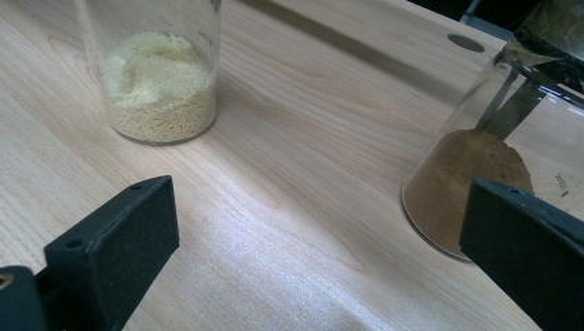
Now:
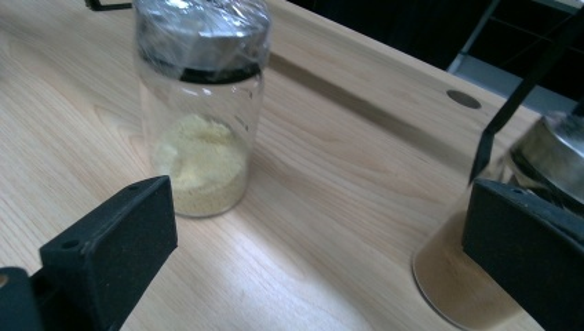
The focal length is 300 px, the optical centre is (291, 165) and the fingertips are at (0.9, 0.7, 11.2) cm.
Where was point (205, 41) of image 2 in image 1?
out of view
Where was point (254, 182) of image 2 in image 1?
[225, 112]
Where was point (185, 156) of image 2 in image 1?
[138, 71]
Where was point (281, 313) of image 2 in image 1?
[248, 239]
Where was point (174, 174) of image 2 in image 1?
[125, 89]
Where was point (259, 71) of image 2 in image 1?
out of view
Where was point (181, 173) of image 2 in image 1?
[133, 88]
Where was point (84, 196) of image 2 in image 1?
[28, 121]
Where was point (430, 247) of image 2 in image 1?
[418, 176]
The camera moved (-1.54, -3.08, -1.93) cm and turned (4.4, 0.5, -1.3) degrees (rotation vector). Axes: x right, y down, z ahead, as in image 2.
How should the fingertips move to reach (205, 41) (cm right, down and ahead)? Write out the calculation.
Same point in image 1: out of view, so can't triangulate
Estimated depth ≈ 10.7 cm
Right of the camera = (x - centre x) * depth / focal length = (205 - 291) * 10.7 / 300 = -3.1 cm
Down from the camera = (y - centre y) * depth / focal length = (41 - 165) * 10.7 / 300 = -4.4 cm
Offset = (right, down, depth) - fingertips = (-3.1, -4.4, 10.7) - (0.9, 0.7, 11.2) = (-4.0, -5.1, -0.5) cm
Is that point where the fingertips would close? no
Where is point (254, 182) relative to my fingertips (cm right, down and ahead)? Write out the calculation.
Same point in image 1: (225, 112)
Lens distortion: small
Corrected for the turn = (225, 112) rotated by (-4.4, -0.5, 1.3) degrees = (224, 134)
Shift in y = 134 - 182 = -48 px
Pixels from centre = 134 - 165 = -31 px
Depth = (focal length * move down - pixels from centre * move ahead) / shift = (300 * (-3.08) - (-31) * (-1.93)) / (-48) = (-924 - 59.83) / (-48) = -983.83 / (-48) = 20.5 cm
Right of the camera = (x - centre x) * depth / focal length = (254 - 291) * 20.5 / 300 = -2.5 cm
Down from the camera = (y - centre y) * depth / focal length = (182 - 165) * 20.5 / 300 = 1.2 cm
Offset = (right, down, depth) - fingertips = (-2.5, 1.2, 20.5) - (0.9, 0.7, 11.2) = (-3.4, 0.5, 9.3) cm
Is that point where the fingertips would close? no
